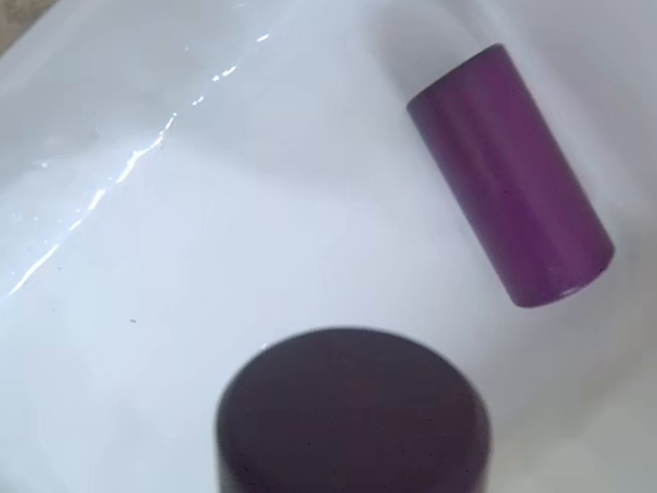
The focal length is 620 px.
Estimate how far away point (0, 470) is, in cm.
19.0
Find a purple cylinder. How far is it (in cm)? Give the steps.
Location: (490, 140)
Edges: (451, 70), (573, 292)
Span in pixels = √((573 - 451)² + (292 - 70)²) = 253 px
True span ≈ 6.0 cm
Depth = focal length · true span / span in pixels = 620 · 6.0 / 253 = 14.7 cm
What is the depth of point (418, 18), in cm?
18.1
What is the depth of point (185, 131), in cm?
18.4
